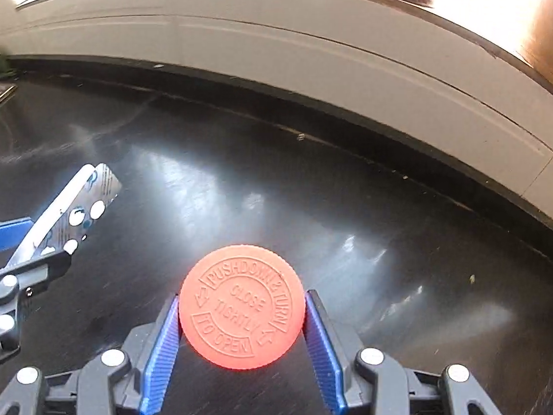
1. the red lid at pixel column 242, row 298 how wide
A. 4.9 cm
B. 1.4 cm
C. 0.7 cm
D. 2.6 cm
A
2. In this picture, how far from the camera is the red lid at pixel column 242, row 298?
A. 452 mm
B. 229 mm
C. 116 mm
C
